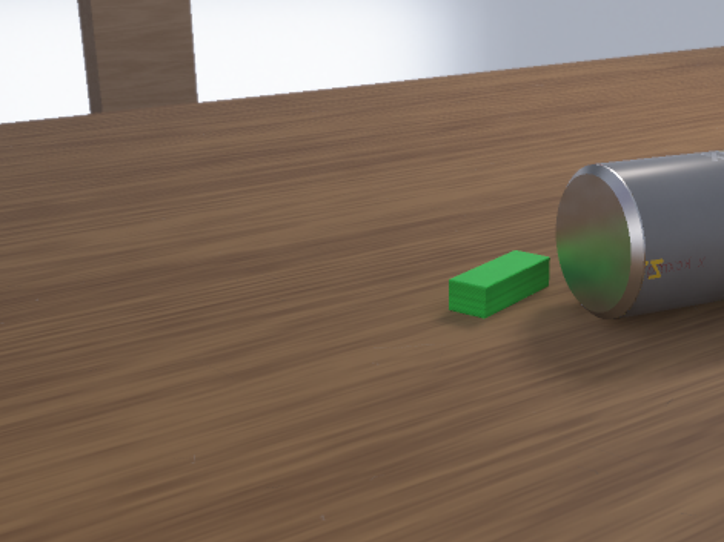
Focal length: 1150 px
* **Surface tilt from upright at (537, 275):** 0 deg
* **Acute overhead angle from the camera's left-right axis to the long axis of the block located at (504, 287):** 51 deg
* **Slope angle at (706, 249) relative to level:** 86 deg
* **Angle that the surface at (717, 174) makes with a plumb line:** 61 deg
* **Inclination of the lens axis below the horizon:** 18 deg
